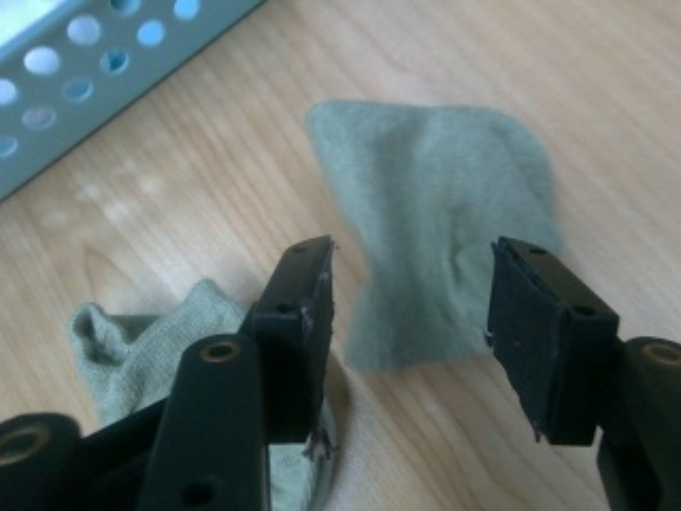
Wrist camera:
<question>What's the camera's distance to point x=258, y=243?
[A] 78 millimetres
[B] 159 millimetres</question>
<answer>B</answer>
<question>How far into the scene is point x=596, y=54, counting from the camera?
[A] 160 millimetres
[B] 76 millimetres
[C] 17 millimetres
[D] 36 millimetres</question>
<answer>A</answer>
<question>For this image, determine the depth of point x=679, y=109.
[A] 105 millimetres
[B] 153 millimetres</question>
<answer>B</answer>
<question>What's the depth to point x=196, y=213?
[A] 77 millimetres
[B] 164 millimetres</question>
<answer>B</answer>
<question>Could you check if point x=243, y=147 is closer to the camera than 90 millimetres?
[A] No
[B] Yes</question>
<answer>A</answer>
